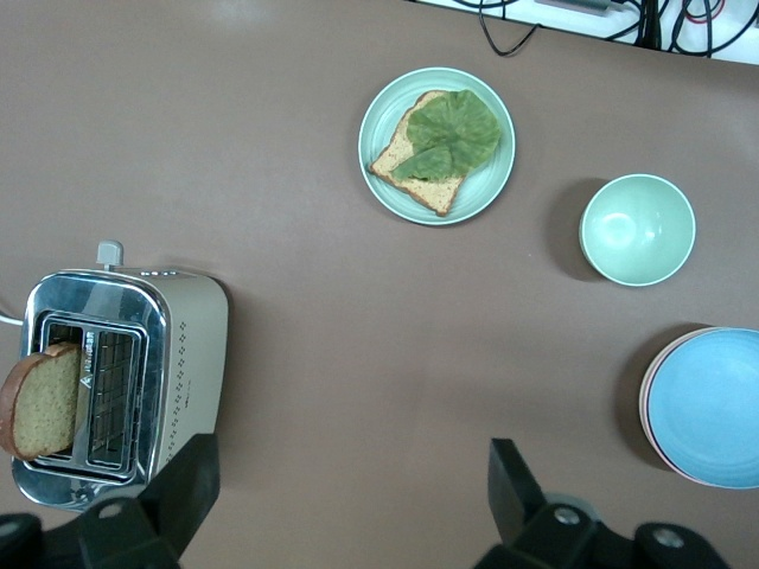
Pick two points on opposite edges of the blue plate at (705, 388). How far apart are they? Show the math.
Real span ≈ 18.7 cm
Edges: (703, 334), (703, 481)
Span in the image = 481 - 334 = 147 px
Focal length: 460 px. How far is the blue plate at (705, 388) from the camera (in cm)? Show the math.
Depth = focal length * real span / span in the image = 460 * 18.7 / 147 = 58.5 cm
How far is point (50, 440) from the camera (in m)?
0.46
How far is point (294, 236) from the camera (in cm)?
62.2
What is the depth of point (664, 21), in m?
0.59
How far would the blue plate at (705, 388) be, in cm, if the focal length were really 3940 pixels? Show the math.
Depth = focal length * real span / span in the image = 3940 * 18.7 / 147 = 501.2 cm
